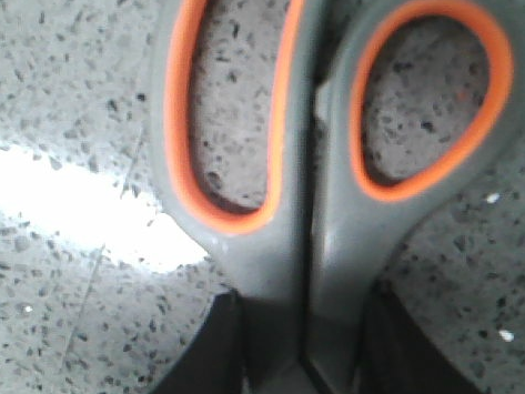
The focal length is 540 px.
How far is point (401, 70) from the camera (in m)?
0.123
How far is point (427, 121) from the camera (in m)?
0.123
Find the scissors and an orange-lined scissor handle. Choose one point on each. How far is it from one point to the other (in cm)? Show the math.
Scissors: pixel (304, 321), depth: about 11.9 cm
Orange-lined scissor handle: pixel (208, 213), depth: about 11.5 cm
Offset across the image: about 3.1 cm
Depth offset = 11.9 - 11.5 = 0.4 cm
Distance = sqrt(offset across the image^2 + depth offset^2) = sqrt(3.1^2 + 0.4^2) = 3.1 cm
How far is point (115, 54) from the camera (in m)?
0.123
